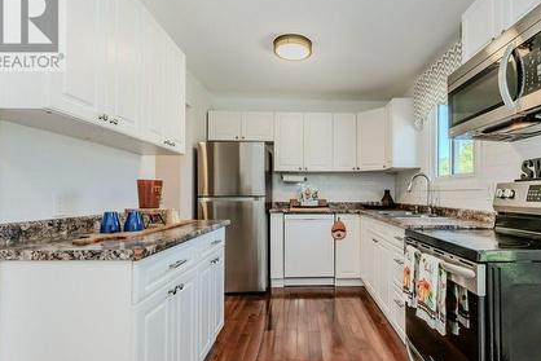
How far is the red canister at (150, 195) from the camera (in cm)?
234.6
